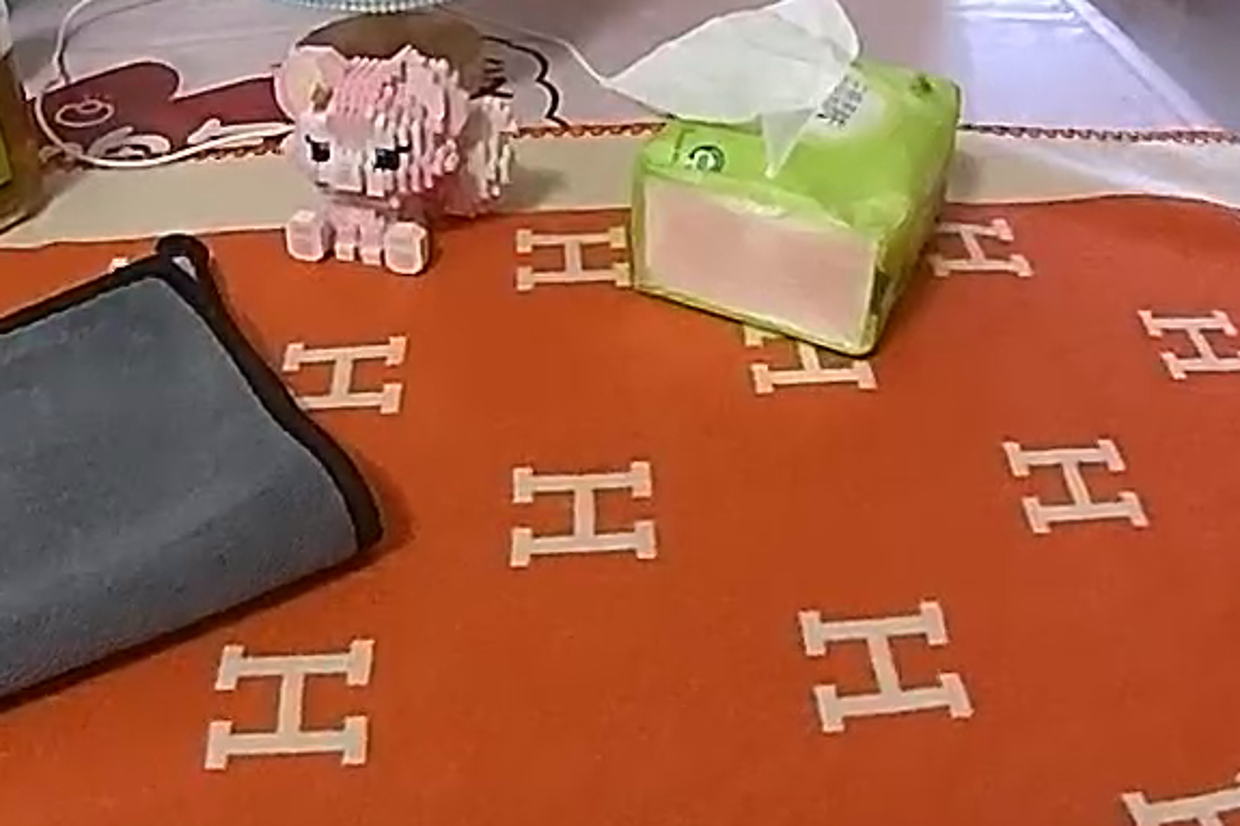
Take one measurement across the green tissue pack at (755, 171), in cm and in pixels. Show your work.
True size ≈ 11.0 cm
Edges: (652, 138), (929, 228)
Size in pixels = √((929 - 652)² + (228 - 138)²) = 291 px
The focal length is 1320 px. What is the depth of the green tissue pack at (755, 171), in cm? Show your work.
Distance = focal length × true size / size in pixels = 1320 × 11.0 / 291 = 49.9 cm
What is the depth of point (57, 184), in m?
0.607
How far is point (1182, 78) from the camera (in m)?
2.279
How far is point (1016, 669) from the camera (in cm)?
37.3
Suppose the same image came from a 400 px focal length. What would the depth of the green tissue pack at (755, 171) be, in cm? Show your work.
Distance = focal length × true size / size in pixels = 400 × 11.0 / 291 = 15.1 cm
